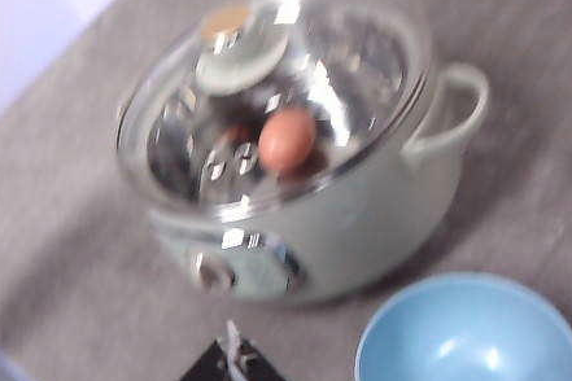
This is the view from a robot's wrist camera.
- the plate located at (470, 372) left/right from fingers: right by 0.151 m
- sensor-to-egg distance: 0.454 m
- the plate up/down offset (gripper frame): down by 0.139 m
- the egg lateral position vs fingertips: right by 0.045 m
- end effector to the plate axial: 0.199 m
